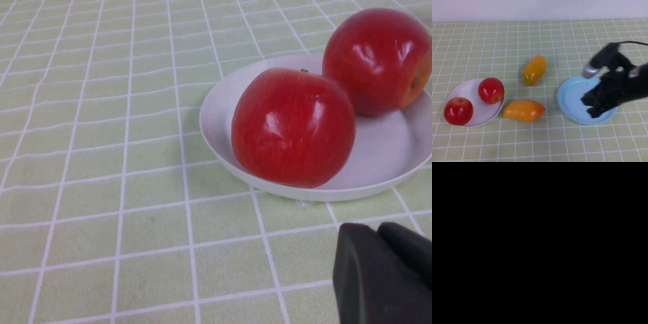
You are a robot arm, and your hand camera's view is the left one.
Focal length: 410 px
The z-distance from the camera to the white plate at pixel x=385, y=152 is 30.8 cm.
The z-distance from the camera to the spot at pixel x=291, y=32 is 47.7 cm.
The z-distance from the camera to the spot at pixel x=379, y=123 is 33.3 cm.
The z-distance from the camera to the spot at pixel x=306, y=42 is 45.6 cm.
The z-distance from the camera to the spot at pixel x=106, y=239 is 27.5 cm.
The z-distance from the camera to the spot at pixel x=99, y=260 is 26.3 cm.
